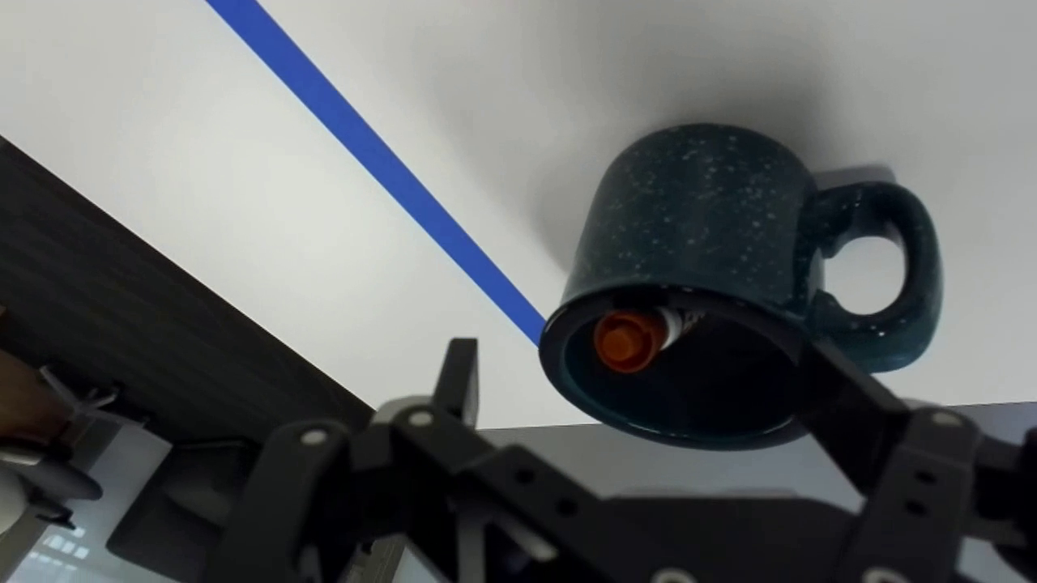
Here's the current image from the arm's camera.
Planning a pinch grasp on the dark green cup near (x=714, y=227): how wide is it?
11.2 centimeters.
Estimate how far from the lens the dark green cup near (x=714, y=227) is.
18.9 centimeters.
